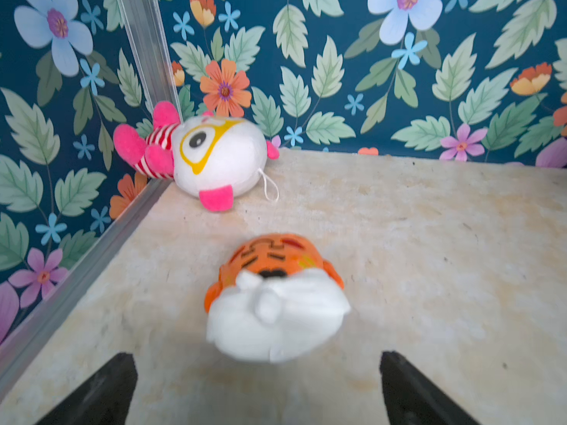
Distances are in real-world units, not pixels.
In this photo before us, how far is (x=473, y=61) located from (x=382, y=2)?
0.433 ft

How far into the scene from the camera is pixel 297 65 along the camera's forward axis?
36.8cm

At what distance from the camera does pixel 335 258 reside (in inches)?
10.05

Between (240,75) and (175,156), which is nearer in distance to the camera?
(175,156)

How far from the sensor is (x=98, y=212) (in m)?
0.327

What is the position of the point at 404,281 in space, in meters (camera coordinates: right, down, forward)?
(0.107, 0.058, 0.238)

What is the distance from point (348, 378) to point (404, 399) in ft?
0.355

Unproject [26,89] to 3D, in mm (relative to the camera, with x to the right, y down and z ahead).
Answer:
(-250, -113, 233)

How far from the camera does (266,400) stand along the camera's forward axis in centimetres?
16.6

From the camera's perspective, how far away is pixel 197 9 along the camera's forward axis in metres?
0.345

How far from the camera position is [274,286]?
15.0 cm

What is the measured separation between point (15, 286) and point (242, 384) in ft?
0.835

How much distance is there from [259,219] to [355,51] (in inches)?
9.64

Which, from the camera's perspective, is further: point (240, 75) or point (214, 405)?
point (240, 75)

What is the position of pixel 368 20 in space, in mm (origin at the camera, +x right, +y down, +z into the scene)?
(103, -220, 329)

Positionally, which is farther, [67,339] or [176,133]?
[176,133]

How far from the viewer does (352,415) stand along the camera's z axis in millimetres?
163

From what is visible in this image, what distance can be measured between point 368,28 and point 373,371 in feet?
1.164

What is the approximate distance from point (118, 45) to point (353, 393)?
45.0cm

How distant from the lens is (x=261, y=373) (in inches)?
6.99

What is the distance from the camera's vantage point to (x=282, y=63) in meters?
0.369

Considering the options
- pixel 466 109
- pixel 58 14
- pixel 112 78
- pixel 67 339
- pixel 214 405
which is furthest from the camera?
pixel 466 109

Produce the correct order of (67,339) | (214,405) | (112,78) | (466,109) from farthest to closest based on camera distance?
(466,109), (112,78), (67,339), (214,405)
